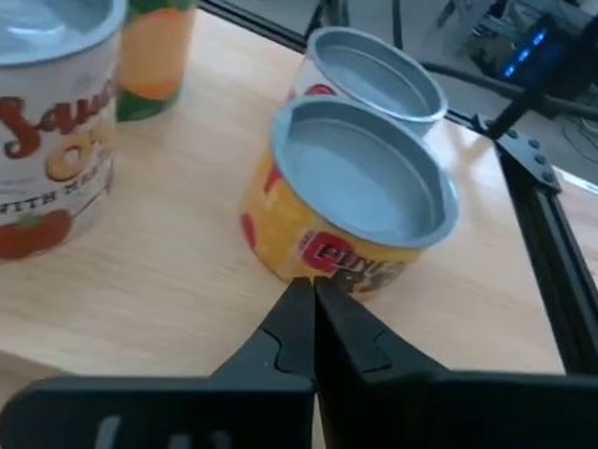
**Question:** Does the TCP fall short of the green-labelled can at pixel (157, 33) after 0.079 metres along its heading? (Y/N)
**Answer:** N

**Question:** The green-labelled can at pixel (157, 33) - right of the hand or not? (Y/N)
**Answer:** N

**Question:** Which way is the orange-patterned can at pixel (343, 156) from the fingertips, left or right, and how far in meters? Digits only. Positive means right.
**Answer:** 0.015

